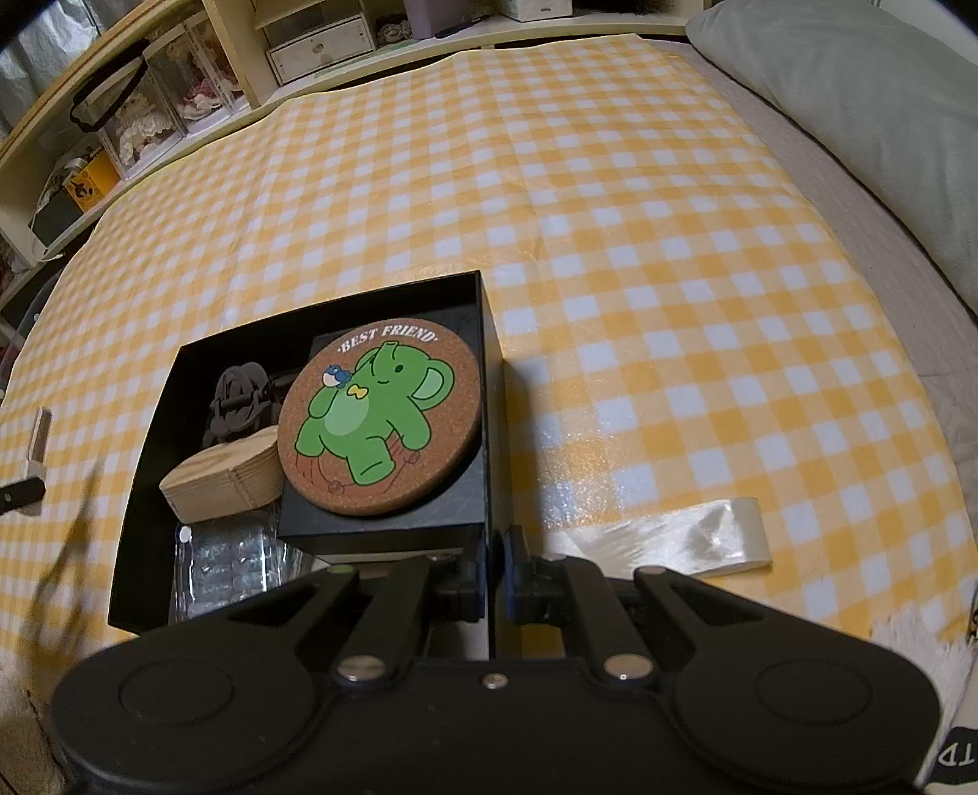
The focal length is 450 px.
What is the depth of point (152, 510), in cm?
19.3
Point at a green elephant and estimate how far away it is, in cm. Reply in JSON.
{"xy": [395, 382], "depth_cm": 19.3}
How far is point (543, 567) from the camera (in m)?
0.10
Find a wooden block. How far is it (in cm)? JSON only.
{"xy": [239, 476], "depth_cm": 18.3}
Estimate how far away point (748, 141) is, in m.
0.33
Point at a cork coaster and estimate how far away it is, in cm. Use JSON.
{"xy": [378, 417], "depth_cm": 18.5}
